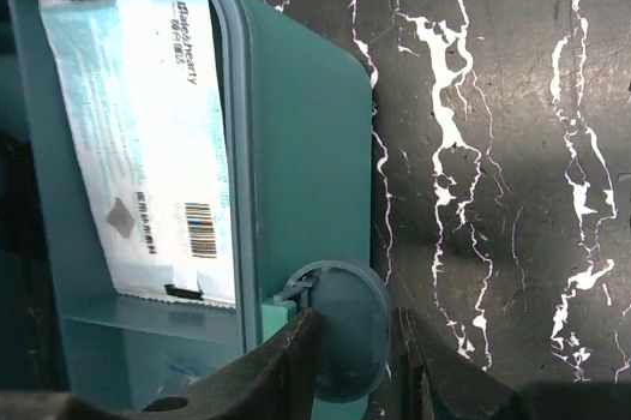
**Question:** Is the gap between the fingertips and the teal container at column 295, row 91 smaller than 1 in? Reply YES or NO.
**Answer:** NO

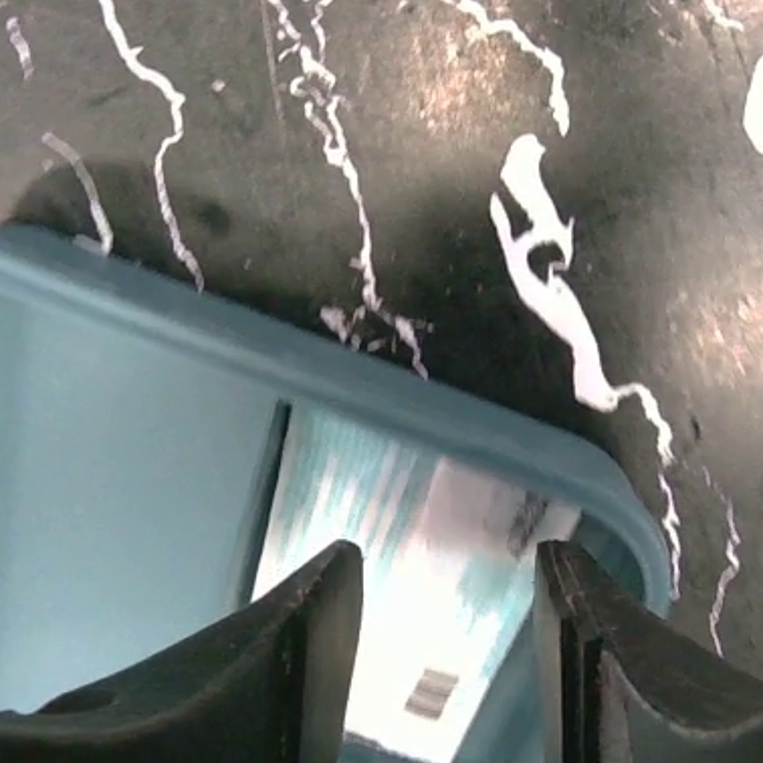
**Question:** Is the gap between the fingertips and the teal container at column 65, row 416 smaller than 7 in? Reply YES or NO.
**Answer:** YES

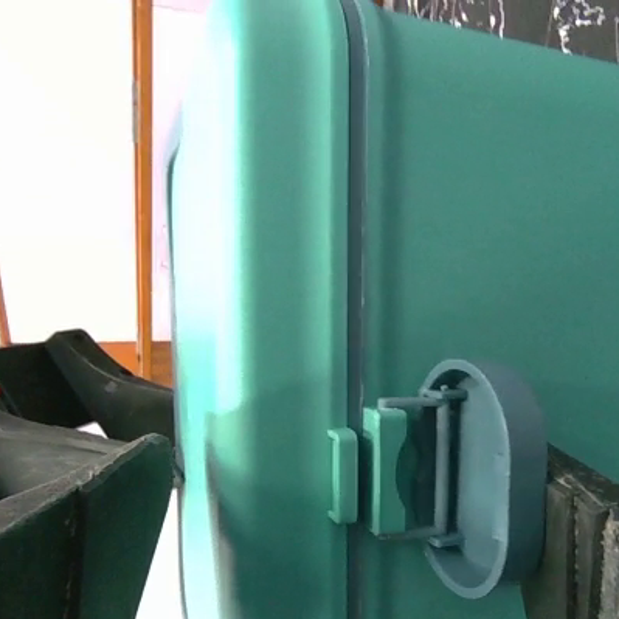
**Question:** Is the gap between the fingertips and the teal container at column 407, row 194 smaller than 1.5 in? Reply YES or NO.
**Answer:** NO

